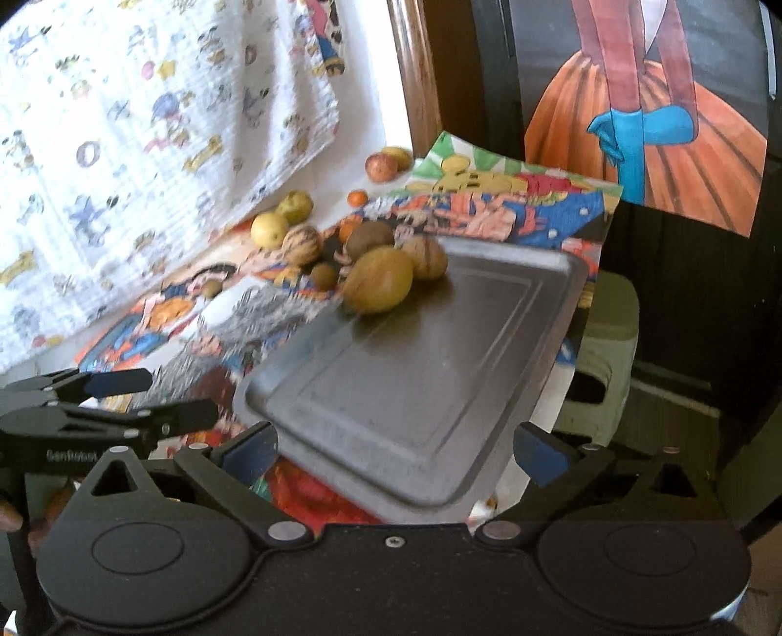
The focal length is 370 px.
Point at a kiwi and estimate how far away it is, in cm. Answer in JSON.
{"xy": [370, 235], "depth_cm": 37.1}
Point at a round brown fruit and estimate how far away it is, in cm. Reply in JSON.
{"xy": [379, 281], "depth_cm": 30.6}
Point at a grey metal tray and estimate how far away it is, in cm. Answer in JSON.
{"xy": [403, 407], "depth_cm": 24.5}
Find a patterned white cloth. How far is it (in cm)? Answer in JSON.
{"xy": [150, 122], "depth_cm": 33.3}
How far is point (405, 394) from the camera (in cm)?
25.4
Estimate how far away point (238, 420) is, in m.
0.243
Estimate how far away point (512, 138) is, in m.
0.768
